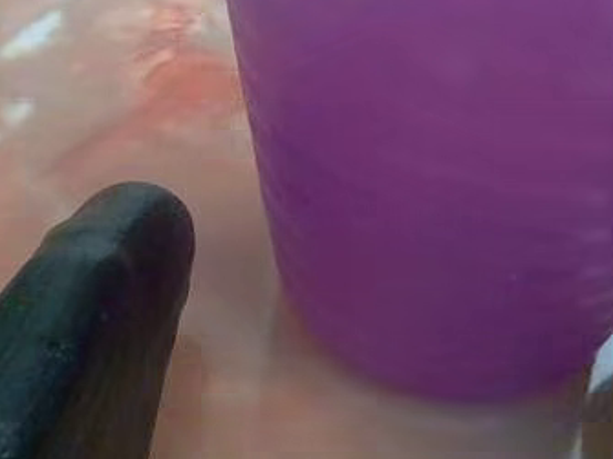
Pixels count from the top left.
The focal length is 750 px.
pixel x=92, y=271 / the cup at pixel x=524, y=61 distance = 2 inches
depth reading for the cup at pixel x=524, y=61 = 2 inches
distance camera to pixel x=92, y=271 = 3 inches
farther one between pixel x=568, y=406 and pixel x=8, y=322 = pixel x=568, y=406
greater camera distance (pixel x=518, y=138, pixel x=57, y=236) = pixel x=57, y=236
